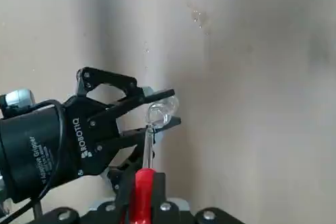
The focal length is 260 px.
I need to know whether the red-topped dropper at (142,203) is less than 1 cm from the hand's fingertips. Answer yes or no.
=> No.
